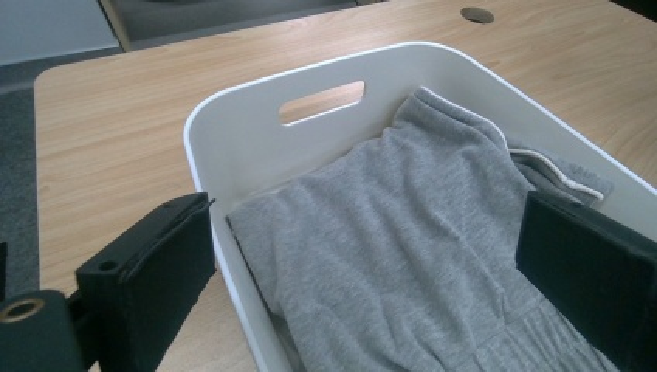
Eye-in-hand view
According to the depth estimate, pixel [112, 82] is 34 centimeters from the camera.
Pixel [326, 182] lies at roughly 24 centimeters from the camera.
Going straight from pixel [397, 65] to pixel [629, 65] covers 38 centimeters.
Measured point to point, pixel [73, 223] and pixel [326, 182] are 19 centimeters apart.
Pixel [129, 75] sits 35 centimeters from the camera.
